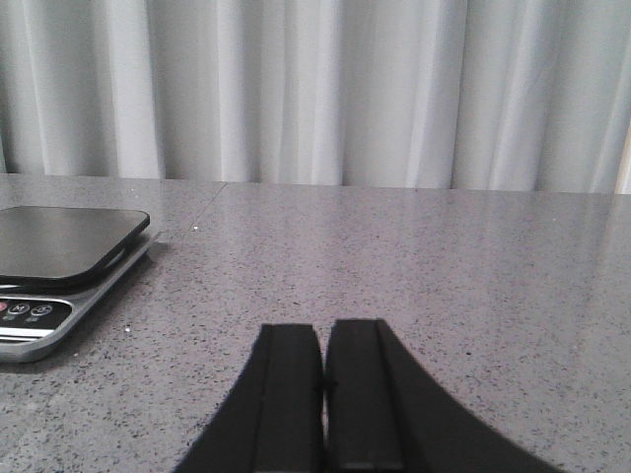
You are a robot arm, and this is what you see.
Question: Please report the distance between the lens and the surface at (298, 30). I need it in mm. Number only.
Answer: 673

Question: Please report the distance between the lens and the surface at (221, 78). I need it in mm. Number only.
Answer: 669

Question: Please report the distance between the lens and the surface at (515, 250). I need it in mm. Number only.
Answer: 489

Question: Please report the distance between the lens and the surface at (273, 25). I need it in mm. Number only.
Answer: 677

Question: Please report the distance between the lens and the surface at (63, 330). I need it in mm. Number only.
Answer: 290

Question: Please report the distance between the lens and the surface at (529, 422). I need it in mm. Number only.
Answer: 258

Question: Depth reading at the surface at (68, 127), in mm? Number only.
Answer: 708

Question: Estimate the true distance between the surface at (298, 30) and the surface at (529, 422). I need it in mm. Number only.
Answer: 574

